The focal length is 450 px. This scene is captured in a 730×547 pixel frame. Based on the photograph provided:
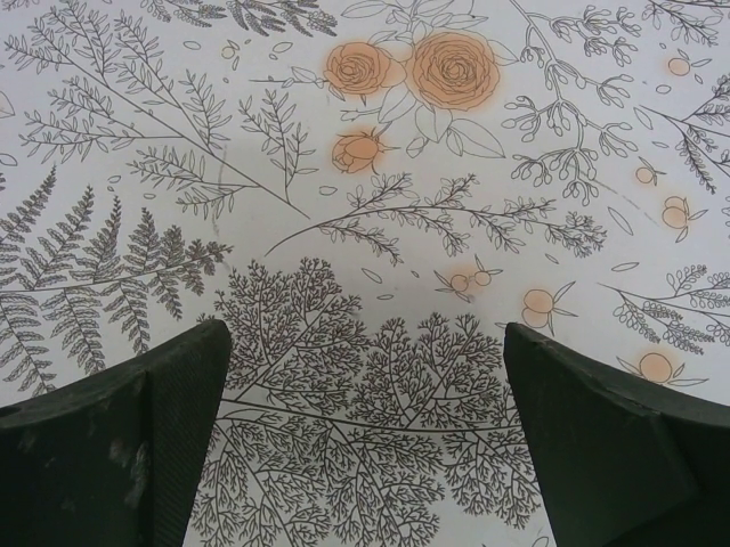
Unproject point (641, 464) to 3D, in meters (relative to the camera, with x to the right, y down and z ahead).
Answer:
(0.046, 0.031, 0.072)

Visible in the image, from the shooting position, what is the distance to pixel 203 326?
0.447 ft

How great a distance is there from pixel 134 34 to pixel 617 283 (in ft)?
0.757

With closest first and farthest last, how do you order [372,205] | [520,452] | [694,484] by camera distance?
1. [694,484]
2. [520,452]
3. [372,205]

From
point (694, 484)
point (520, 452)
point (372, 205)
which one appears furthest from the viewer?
point (372, 205)

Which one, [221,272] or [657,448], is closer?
[657,448]

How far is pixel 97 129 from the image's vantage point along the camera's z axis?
188 millimetres

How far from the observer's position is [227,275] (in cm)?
17.3

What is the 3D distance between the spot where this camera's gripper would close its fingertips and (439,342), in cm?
3.3

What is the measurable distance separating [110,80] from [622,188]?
22.1 centimetres

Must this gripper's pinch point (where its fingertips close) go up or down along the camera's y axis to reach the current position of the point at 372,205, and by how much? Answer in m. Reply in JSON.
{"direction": "up", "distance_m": 0.046}

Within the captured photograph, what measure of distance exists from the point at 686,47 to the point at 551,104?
0.221 feet

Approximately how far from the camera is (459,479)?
0.510 ft

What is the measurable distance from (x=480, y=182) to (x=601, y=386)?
0.110 metres

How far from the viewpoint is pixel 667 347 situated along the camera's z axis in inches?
6.48

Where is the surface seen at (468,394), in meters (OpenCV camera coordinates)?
(0.039, 0.044, 0.162)

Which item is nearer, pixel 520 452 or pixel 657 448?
pixel 657 448

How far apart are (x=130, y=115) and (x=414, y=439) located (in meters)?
0.175

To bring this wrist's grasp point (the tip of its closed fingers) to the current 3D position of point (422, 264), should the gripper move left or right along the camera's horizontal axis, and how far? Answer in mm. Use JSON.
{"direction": "right", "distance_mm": 23}

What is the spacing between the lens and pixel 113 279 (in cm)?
17.3

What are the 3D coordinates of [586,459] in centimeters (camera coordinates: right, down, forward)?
(4.6, 3.8, 9.0)

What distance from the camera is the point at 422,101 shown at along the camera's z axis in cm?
18.9

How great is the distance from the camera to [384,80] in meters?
0.191

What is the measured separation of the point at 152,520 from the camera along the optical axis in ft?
0.321

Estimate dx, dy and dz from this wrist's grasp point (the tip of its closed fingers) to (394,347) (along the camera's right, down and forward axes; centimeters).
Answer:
(1.1, 0.8, 1.7)

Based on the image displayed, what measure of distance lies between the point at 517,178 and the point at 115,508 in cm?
16.8

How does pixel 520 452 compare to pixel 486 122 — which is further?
pixel 486 122
